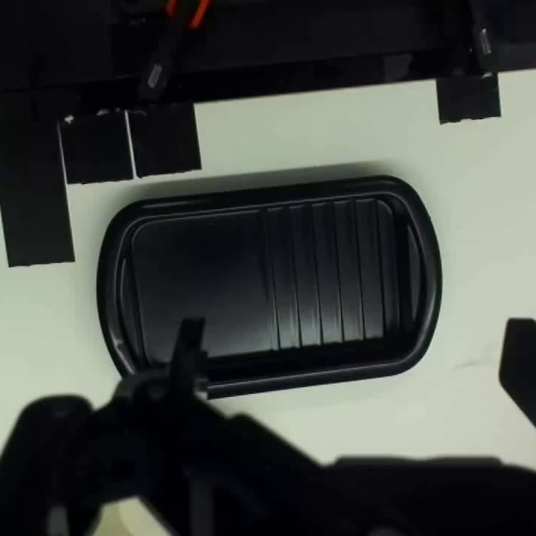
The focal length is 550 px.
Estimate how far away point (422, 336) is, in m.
0.439
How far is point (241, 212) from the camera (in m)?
0.425
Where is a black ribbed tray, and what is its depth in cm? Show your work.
Pixel: (299, 263)
Edge pixels: (99, 307), (440, 271)
Apparent span = √((440 - 99)² + (307 - 271)²) = 343 px
Physical span ≈ 26.8 cm
Distance from the camera = focal length × physical span / apparent span = 550 × 26.8 / 343 = 43.0 cm
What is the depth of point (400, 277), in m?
0.443
